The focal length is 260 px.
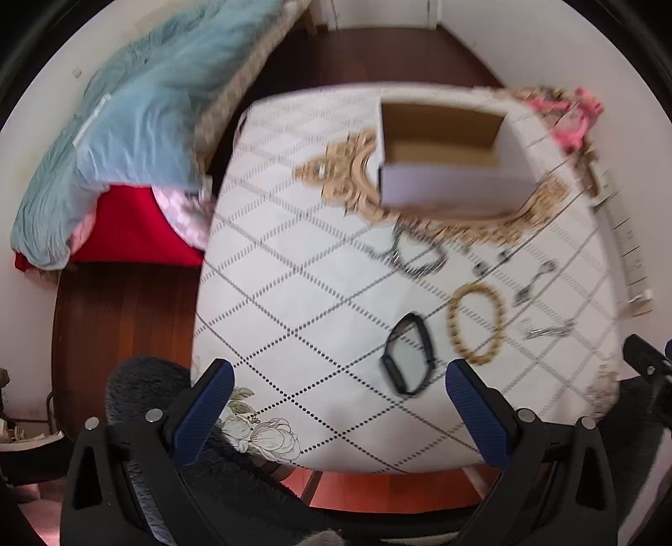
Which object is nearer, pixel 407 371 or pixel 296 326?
pixel 407 371

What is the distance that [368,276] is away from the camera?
0.264m

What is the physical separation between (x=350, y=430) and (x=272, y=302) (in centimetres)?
15.6

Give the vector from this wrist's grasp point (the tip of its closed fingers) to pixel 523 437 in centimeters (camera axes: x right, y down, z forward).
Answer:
(5.6, 1.1, -7.8)

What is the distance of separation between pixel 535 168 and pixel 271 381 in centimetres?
36.6

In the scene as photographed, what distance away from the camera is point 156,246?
0.518 m

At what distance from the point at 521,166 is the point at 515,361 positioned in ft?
0.732

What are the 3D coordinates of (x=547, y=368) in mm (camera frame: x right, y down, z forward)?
(232, 92, 205)

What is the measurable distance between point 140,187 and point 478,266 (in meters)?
0.556

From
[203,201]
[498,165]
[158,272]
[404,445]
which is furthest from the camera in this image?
[158,272]

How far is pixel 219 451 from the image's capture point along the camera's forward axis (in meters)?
0.206

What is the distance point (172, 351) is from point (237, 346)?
2.353ft

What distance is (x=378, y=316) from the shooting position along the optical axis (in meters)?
0.252

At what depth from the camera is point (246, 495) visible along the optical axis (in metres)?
0.169

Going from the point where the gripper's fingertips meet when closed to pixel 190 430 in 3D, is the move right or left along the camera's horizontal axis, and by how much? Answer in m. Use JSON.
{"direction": "left", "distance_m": 0.049}

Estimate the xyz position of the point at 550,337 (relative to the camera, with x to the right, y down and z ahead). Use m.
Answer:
(0.240, 0.058, 0.214)

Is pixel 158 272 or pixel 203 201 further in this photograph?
pixel 158 272

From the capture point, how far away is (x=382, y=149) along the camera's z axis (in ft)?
0.734

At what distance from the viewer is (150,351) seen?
2.536 feet

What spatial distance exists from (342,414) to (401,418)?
0.189 ft

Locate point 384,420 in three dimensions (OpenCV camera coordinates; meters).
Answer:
(0.044, 0.129, 0.222)

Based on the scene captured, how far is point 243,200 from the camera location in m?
0.317

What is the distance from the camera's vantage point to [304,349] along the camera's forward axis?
0.252 m

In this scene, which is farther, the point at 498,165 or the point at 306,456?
the point at 498,165

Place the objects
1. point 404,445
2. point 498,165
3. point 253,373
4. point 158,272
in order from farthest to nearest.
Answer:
point 158,272 → point 498,165 → point 253,373 → point 404,445

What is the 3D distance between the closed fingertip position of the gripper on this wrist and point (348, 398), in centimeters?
12.7

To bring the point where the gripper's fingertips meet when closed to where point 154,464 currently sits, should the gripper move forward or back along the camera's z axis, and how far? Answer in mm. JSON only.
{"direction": "back", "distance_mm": 89}
